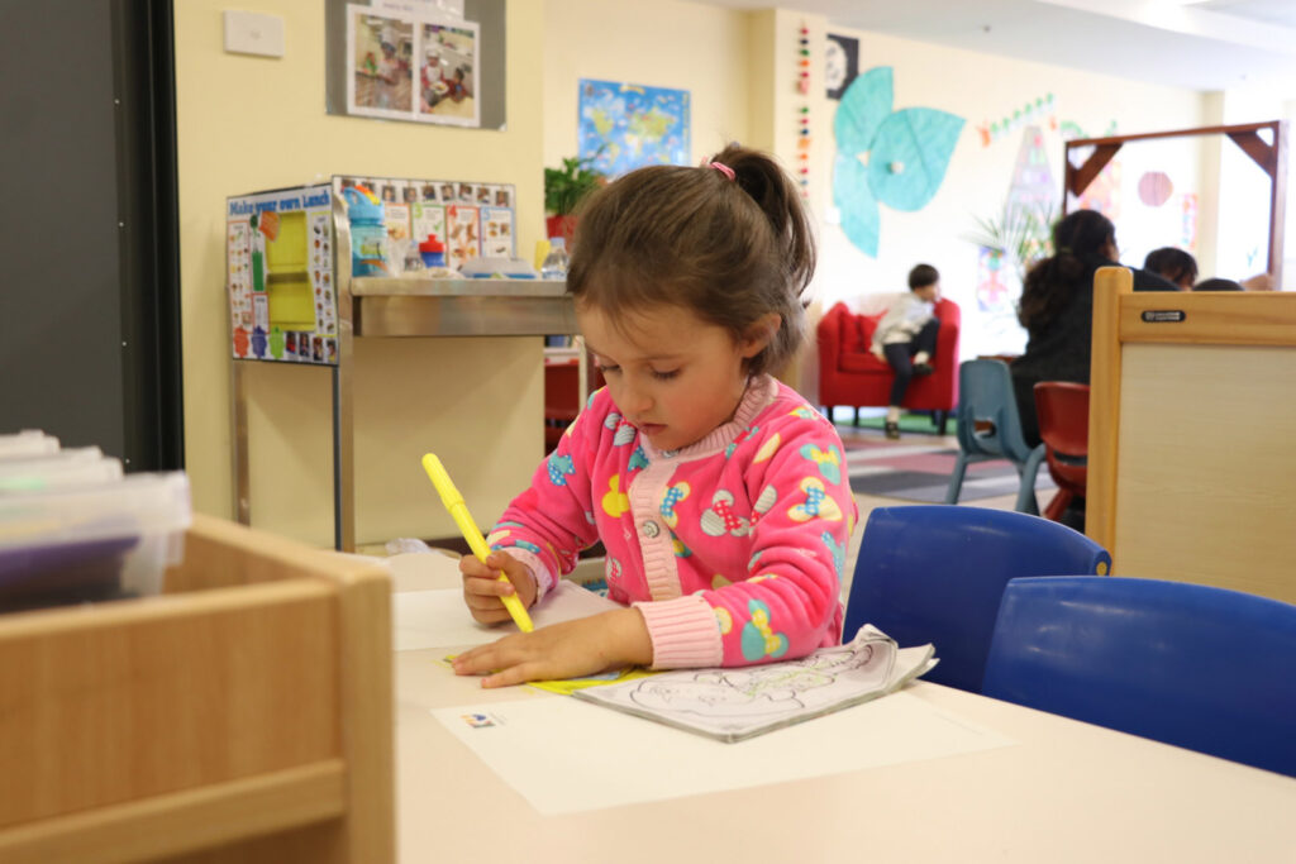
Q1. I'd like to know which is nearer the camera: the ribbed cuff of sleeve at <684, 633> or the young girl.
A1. The ribbed cuff of sleeve.

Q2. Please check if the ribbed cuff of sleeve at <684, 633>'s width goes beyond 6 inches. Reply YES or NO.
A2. NO.

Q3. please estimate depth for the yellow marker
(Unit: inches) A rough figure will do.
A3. 50 inches.

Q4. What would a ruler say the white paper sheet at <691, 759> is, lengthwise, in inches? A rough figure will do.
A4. 12 inches.

